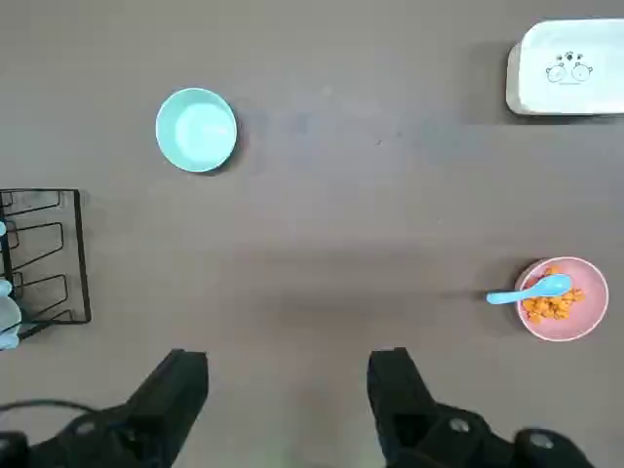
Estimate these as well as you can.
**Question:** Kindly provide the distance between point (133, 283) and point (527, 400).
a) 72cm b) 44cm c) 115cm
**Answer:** a)

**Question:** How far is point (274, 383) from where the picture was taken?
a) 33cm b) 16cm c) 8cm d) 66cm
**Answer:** d)

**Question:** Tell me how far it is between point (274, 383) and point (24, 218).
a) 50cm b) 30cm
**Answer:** a)

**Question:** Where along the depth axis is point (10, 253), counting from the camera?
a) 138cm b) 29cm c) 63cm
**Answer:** c)

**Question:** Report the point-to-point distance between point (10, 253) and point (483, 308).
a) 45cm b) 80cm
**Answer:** b)

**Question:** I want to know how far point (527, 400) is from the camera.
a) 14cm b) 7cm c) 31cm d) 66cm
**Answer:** d)

